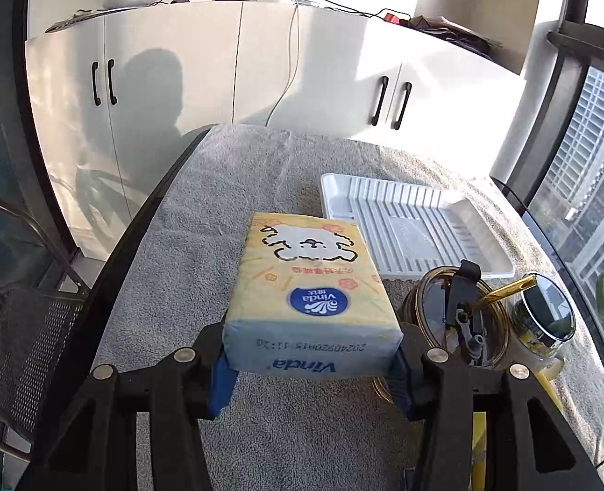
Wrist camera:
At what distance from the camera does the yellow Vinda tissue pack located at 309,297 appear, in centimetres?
8.6cm.
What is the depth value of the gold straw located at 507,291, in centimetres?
14.6cm.
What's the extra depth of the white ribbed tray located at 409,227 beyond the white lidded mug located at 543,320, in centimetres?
25.2cm.
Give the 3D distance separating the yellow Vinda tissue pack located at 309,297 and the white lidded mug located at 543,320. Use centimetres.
19.6cm.
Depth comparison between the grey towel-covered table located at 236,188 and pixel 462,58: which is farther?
Pixel 462,58.
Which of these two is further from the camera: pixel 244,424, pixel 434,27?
Pixel 434,27.
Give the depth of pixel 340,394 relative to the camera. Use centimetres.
22.4cm.
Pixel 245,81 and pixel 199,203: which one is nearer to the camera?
Pixel 199,203.
